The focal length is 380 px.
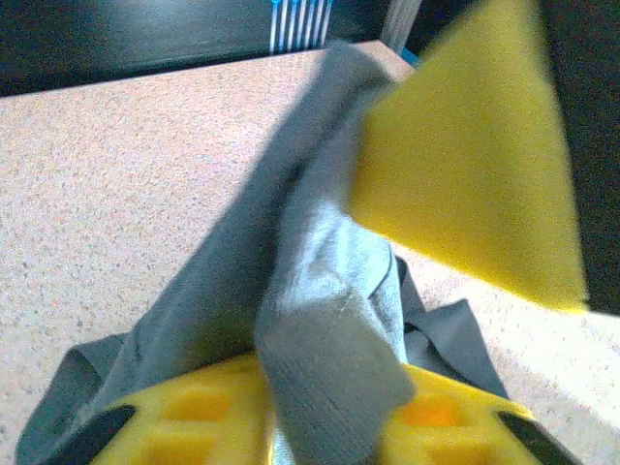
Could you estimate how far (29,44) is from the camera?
466 millimetres

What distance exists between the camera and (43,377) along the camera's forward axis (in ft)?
0.952

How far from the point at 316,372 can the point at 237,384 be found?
0.019 meters

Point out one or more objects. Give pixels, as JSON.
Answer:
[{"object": "t-shirt", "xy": [292, 252]}]

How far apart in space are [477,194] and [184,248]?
373 millimetres

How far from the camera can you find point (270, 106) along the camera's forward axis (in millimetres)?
559

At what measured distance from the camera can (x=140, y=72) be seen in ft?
1.852

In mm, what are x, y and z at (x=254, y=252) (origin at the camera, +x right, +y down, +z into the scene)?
(-10, 4, 70)

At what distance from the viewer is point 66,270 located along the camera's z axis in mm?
347

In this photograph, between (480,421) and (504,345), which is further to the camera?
(504,345)

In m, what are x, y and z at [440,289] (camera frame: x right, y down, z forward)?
(0.141, 0.062, 0.408)

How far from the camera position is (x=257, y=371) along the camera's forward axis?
77 millimetres

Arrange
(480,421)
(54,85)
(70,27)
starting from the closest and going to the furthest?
1. (480,421)
2. (70,27)
3. (54,85)

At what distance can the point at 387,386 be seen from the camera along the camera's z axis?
0.064 meters

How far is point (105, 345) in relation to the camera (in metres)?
0.289

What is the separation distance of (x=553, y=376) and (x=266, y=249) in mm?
412

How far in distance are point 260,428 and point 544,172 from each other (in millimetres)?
57

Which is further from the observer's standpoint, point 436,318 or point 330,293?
point 436,318
